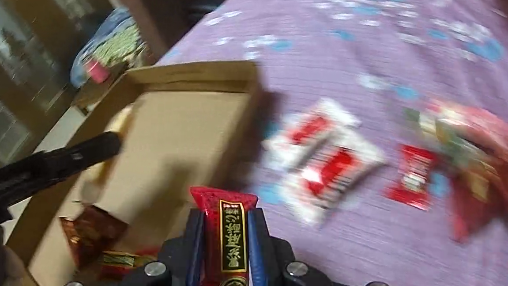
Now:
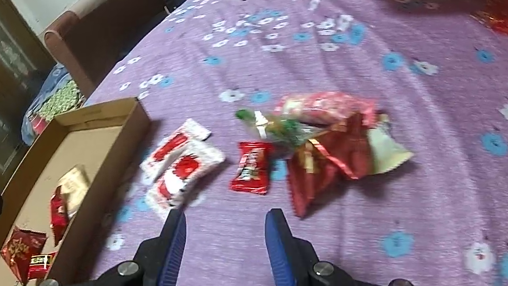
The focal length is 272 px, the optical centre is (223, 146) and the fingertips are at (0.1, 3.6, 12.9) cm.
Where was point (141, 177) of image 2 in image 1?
[263, 158]
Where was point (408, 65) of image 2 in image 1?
out of view
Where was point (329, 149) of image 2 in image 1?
[502, 179]
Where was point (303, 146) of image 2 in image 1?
[472, 166]
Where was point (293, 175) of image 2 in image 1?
[455, 194]
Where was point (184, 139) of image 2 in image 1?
[326, 122]
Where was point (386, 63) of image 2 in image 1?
out of view
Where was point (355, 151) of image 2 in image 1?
out of view
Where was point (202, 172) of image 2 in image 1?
[361, 171]
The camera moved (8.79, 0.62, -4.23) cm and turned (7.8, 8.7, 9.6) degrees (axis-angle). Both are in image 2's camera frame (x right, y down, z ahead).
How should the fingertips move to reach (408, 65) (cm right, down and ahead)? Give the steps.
In image 1: out of view, so can't triangulate
Depth by eye ≈ 18.9 cm
Right of the camera ≈ 16.2 cm
Down from the camera ≈ -7.1 cm
Offset = (right, down, depth) - fingertips = (16.2, -7.1, 18.9) - (0.1, 3.6, 12.9) = (16.1, -10.7, 6.0) cm
Is that point where the fingertips would close? no
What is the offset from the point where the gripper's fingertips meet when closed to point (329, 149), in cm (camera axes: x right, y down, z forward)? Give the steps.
In image 1: (502, 179)
Lens distortion: too large to triangulate
Depth by eye ≈ 16.3 cm
Right of the camera ≈ 6.7 cm
Down from the camera ≈ 0.2 cm
Offset = (right, down, depth) - fingertips = (6.7, 0.2, 16.3) - (0.1, 3.6, 12.9) = (6.6, -3.4, 3.4) cm
Is that point where the fingertips would close? no
